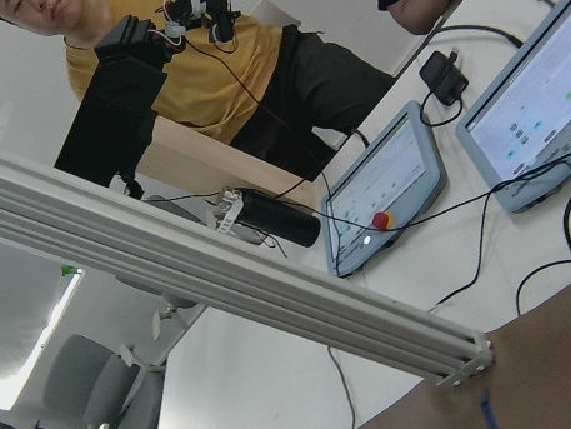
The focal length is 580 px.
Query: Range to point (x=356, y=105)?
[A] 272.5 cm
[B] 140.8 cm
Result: B
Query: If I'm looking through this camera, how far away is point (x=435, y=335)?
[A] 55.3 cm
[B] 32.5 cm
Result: A
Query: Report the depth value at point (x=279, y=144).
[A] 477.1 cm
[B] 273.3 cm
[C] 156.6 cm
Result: C
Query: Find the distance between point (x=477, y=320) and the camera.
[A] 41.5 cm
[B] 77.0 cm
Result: B
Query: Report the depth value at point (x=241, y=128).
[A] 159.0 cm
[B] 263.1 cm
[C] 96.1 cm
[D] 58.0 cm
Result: A
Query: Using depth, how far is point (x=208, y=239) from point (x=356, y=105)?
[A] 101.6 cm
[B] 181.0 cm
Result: A
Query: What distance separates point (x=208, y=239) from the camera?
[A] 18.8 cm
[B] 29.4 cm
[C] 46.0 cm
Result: C
